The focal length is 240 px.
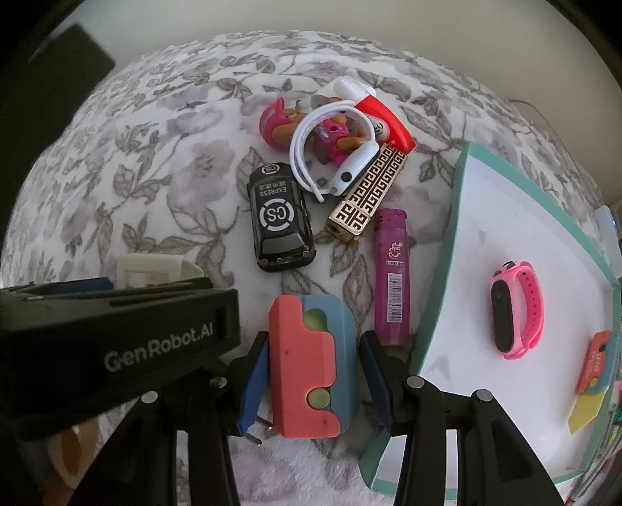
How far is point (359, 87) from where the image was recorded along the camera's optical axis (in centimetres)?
13.2

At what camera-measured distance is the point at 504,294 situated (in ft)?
0.37

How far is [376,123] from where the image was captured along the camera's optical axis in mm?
142

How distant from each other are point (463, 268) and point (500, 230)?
57 millimetres

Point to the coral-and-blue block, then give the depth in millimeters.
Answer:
(313, 362), 98 millimeters

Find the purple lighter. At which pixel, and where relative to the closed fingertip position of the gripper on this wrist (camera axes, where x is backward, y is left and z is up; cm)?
(392,276), offset (0.3, -4.1, 3.5)

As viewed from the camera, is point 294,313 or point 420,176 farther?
point 420,176

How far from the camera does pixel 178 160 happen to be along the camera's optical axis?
16.6cm

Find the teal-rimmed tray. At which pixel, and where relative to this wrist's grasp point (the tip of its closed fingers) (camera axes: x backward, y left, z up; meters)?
(439, 292), offset (0.020, -0.062, 0.027)

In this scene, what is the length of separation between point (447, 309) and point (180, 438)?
182 mm

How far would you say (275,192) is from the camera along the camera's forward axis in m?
0.12

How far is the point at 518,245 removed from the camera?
14.0 centimetres

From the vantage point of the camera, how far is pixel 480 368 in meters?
0.12

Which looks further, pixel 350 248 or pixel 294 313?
pixel 350 248

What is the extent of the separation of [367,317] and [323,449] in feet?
0.26

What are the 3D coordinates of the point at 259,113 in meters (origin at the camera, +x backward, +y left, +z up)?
(-0.180, 0.052, 0.148)

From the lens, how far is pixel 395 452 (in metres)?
0.10

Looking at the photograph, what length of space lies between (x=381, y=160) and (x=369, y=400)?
5.82 inches

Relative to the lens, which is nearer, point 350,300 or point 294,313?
point 294,313

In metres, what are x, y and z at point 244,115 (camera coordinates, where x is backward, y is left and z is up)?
(-0.180, 0.066, 0.148)

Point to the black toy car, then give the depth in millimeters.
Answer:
(280, 218), 117 millimeters
